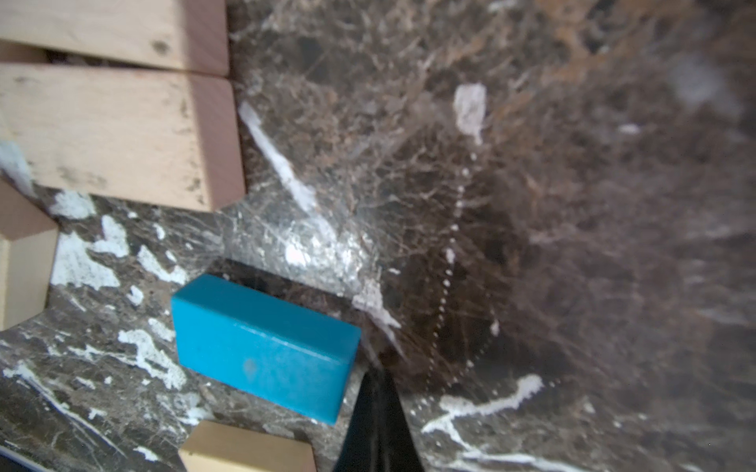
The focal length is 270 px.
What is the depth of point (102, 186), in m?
0.072
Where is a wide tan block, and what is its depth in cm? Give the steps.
Position in the image: (219, 448)
Endpoints: (182, 446), (310, 446)
Apparent size = 310 - 182 = 128 px
Real size ≈ 6.0 cm
Depth = focal length × real size / apparent size = 270 × 6.0 / 128 = 12.7 cm
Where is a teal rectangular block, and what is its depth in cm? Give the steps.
Position in the image: (250, 340)
Endpoints: (172, 314), (348, 377)
Apparent size = √((348 - 172)² + (377 - 314)²) = 187 px
Real size ≈ 5.9 cm
Depth = focal length × real size / apparent size = 270 × 5.9 / 187 = 8.5 cm
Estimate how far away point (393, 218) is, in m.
0.074
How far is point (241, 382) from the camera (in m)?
0.089
